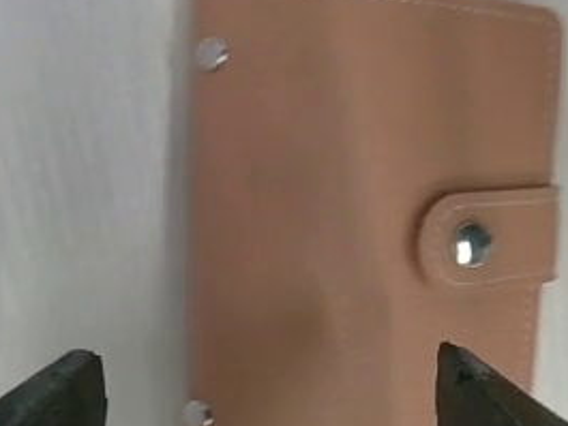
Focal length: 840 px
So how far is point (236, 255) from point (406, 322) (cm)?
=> Roughly 4.0 cm
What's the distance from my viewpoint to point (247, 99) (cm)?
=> Roughly 16.7 cm
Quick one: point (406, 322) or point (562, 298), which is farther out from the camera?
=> Point (562, 298)
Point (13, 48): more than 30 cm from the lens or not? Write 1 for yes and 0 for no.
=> 0
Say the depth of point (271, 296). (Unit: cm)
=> Roughly 17.1 cm
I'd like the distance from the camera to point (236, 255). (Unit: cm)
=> Roughly 16.9 cm
